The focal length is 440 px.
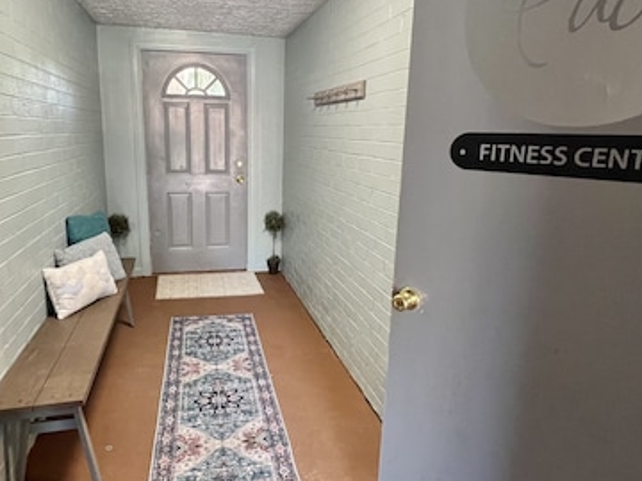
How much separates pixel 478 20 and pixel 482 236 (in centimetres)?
49

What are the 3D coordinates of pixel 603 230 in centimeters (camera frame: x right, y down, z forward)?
(55, -2, 91)

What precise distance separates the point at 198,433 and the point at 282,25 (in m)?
2.95

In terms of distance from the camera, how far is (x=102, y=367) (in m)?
2.44

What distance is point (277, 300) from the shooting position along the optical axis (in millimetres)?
3584

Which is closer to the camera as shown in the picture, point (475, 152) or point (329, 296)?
point (475, 152)

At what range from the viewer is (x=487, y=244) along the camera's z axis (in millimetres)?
1083

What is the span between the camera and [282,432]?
6.64 ft

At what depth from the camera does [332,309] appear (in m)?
2.86

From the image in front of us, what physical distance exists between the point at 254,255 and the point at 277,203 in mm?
560

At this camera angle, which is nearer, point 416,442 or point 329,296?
point 416,442

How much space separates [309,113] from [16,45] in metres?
1.92

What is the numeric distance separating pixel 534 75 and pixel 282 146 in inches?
130

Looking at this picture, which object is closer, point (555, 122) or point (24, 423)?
point (555, 122)

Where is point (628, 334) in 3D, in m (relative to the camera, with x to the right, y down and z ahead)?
(0.60, 0.18, 0.92)

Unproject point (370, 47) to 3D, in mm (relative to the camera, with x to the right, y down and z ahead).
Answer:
(231, -966, 2192)

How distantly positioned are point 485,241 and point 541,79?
1.21 ft

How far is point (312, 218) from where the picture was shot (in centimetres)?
328

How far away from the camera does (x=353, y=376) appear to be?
2491mm

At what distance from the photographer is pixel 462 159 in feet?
3.60

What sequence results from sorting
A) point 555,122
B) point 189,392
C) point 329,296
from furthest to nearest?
point 329,296 > point 189,392 > point 555,122

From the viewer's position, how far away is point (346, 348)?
102 inches

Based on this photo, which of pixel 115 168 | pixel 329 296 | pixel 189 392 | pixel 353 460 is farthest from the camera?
pixel 115 168
